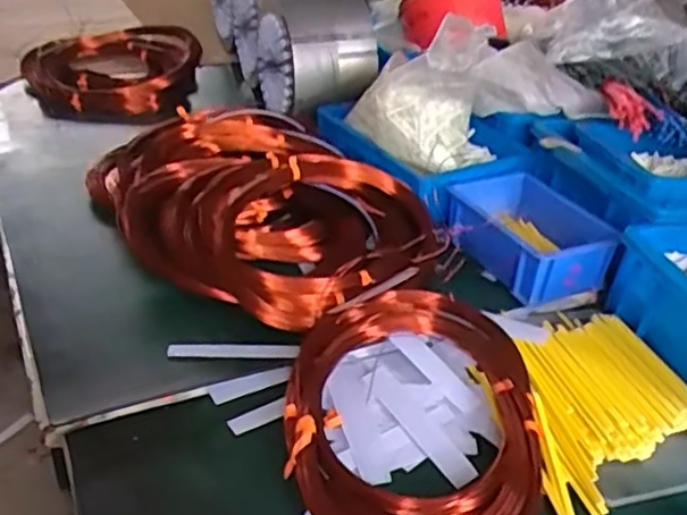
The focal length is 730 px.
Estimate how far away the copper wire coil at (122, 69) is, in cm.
100.5
